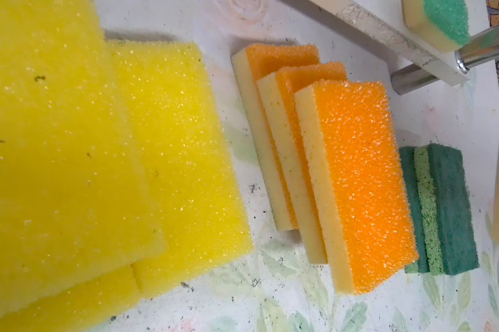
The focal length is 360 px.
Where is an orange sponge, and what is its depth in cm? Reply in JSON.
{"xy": [342, 109], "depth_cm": 20.6}
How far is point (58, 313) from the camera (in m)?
0.140
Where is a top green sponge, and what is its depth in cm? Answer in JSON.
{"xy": [434, 6], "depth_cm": 26.2}
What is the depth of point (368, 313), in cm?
30.5
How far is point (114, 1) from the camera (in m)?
0.193
